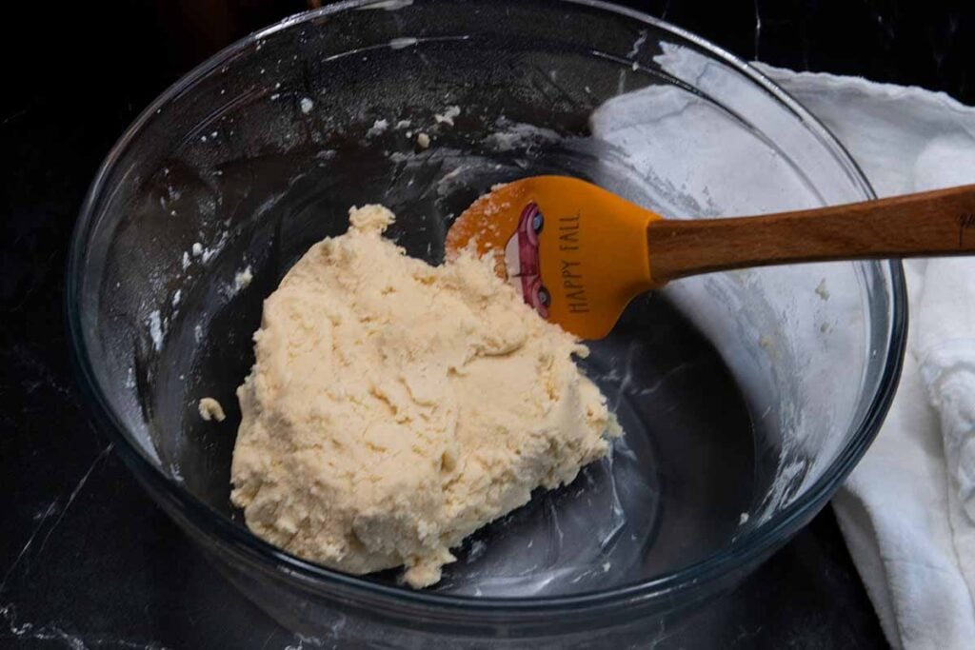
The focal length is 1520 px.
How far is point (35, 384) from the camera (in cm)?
49.3
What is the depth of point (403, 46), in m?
0.501
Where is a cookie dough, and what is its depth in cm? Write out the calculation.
Pixel: (404, 407)
Endpoints: (234, 451), (585, 352)
Span in the image = sqrt((585 - 234)^2 + (451 - 352)^2) = 365 px
Real span ≈ 11.1 cm
Distance from the camera = focal length * real span / span in the image = 1520 * 11.1 / 365 = 46.2 cm
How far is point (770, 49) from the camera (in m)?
0.585
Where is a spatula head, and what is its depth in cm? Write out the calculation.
Pixel: (562, 248)
Endpoints: (468, 207), (651, 287)
Span in the image = sqrt((651 - 468)^2 + (287 - 207)^2) = 200 px
Real span ≈ 6.4 cm
Distance from the camera = focal length * real span / span in the image = 1520 * 6.4 / 200 = 48.6 cm
